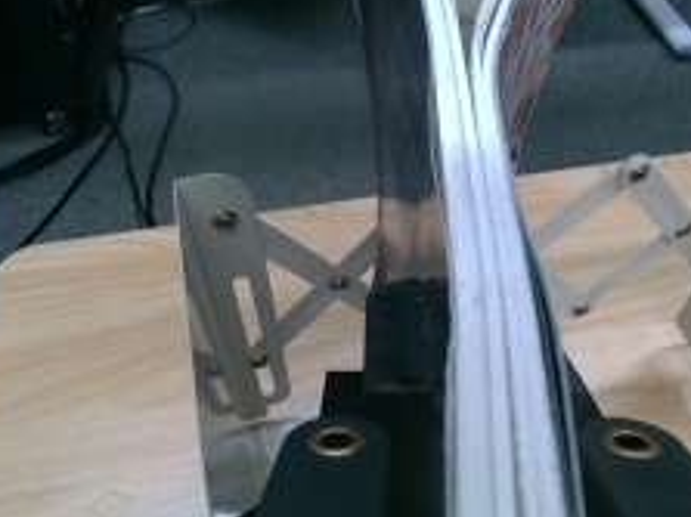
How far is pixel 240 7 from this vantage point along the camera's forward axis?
1782mm

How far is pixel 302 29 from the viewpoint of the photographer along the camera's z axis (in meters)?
1.717

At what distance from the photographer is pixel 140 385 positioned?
0.365 meters

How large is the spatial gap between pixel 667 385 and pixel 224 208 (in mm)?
263

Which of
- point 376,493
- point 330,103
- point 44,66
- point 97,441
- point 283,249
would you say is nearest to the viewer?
point 376,493

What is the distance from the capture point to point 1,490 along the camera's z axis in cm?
32.9

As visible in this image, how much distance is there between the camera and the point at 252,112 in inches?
59.22

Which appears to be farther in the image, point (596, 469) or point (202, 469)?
point (202, 469)

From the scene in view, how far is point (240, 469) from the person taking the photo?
1.054 feet

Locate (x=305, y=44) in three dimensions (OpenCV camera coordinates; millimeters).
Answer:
(-95, -519, 1671)

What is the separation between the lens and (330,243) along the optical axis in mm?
423

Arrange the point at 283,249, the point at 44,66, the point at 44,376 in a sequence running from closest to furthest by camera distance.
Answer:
the point at 283,249
the point at 44,376
the point at 44,66

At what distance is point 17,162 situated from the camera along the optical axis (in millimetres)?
1375

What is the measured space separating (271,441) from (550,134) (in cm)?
127.2

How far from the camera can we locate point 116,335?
386 millimetres

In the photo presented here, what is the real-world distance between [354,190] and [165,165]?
39.2cm

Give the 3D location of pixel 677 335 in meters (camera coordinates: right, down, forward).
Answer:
(0.191, 0.045, 0.375)

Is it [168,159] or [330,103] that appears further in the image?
[330,103]

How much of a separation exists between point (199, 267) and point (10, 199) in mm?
1256

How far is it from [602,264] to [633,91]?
131.8cm

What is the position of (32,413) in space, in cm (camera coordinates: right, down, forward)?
(-16.5, 8.2, 35.6)

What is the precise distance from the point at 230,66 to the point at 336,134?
35.1cm

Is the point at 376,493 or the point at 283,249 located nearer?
the point at 376,493
